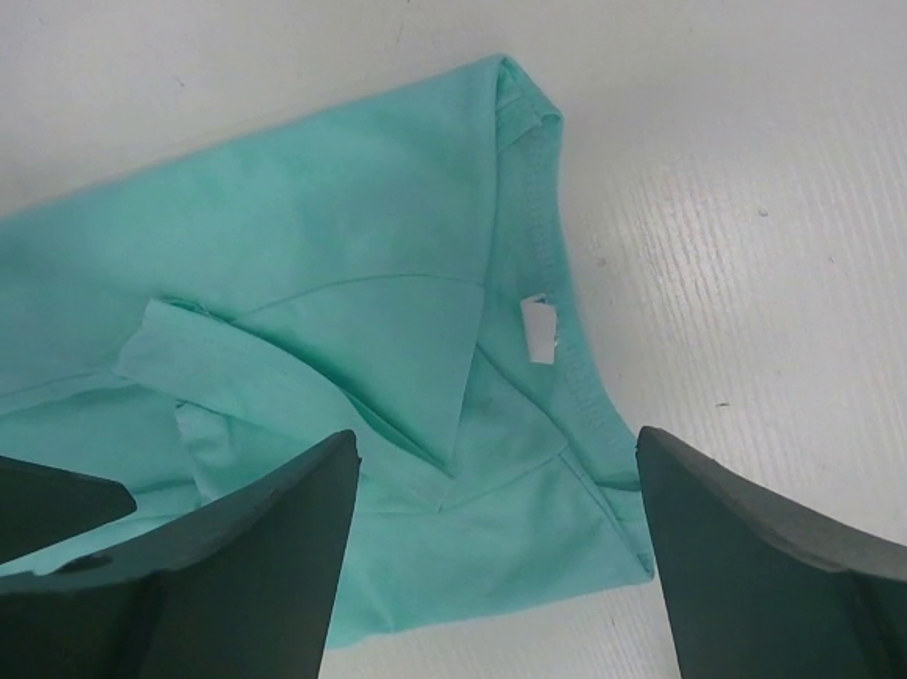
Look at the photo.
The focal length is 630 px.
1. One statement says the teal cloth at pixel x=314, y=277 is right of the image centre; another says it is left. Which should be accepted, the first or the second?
The second.
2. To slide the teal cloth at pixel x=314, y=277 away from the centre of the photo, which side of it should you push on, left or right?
Right.
